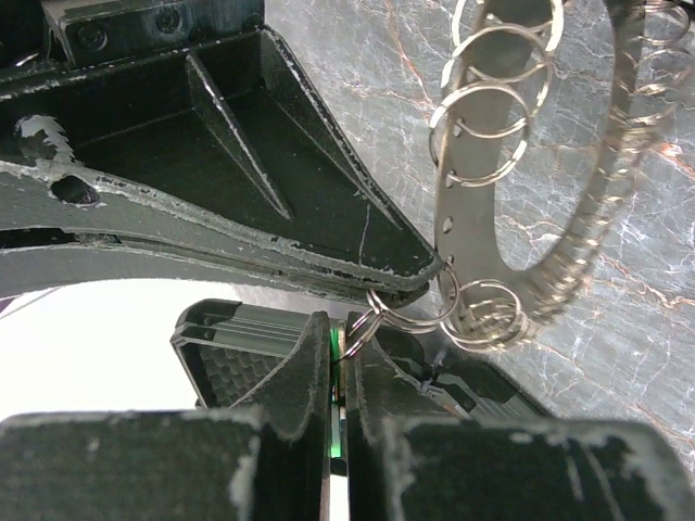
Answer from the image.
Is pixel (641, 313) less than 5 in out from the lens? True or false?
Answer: false
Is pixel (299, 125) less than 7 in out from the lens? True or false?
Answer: true
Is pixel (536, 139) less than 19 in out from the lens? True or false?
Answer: true
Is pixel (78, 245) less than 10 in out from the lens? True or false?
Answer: true
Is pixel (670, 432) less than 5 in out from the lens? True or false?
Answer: false
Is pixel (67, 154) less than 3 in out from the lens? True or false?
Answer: false
